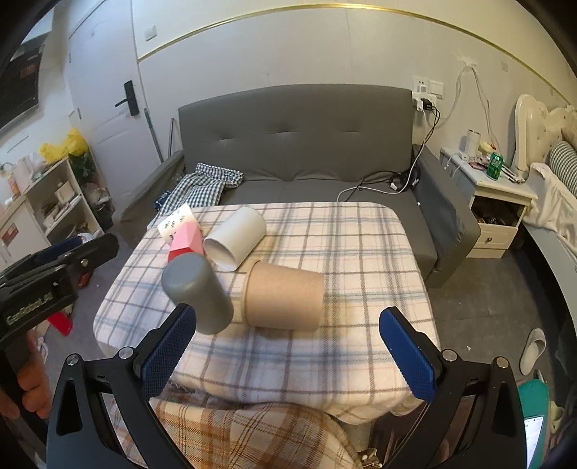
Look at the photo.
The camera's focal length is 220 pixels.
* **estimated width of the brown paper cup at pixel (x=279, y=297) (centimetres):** 8.7
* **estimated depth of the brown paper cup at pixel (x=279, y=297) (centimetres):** 23.1
